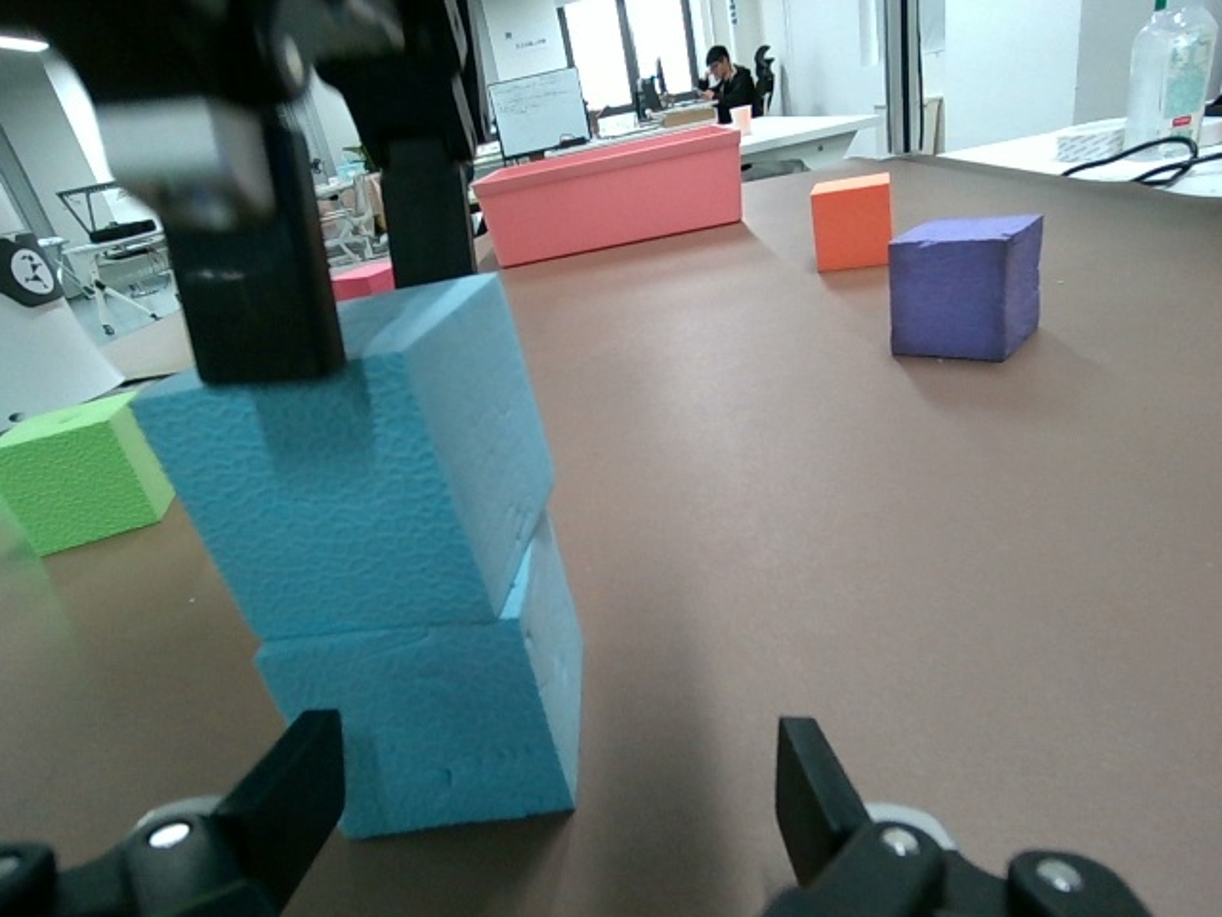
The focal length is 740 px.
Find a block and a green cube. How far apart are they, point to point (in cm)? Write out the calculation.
Block: at (965, 276), depth ~ 36.4 cm
Green cube: at (83, 478), depth ~ 37.3 cm
Offset across the image ~ 45.6 cm
Depth offset = 37.3 - 36.4 = 0.9 cm
Distance = sqrt(offset across the image**2 + depth offset**2) = sqrt(45.6**2 + 0.9**2) = 45.6 cm
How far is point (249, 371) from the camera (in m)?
0.119
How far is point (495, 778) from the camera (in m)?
0.173
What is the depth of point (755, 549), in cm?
26.6
